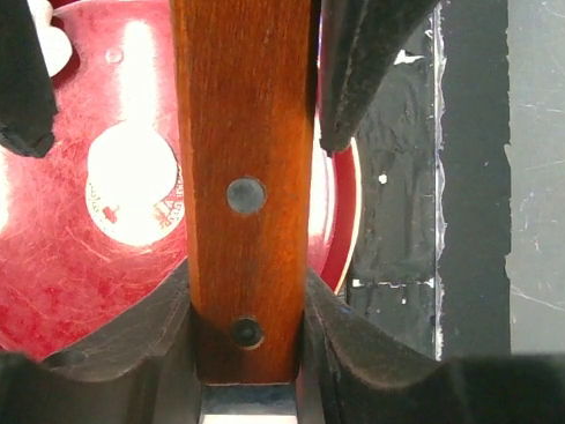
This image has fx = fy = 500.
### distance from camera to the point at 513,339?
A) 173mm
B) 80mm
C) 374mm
C) 374mm

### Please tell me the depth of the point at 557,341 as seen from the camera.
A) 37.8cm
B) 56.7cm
A) 37.8cm

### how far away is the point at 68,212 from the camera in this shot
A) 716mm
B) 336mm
B) 336mm

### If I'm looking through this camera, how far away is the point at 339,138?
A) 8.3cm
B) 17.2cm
A) 8.3cm

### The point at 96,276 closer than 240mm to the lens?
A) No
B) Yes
A) No

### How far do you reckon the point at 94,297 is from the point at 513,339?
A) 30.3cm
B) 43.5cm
A) 30.3cm

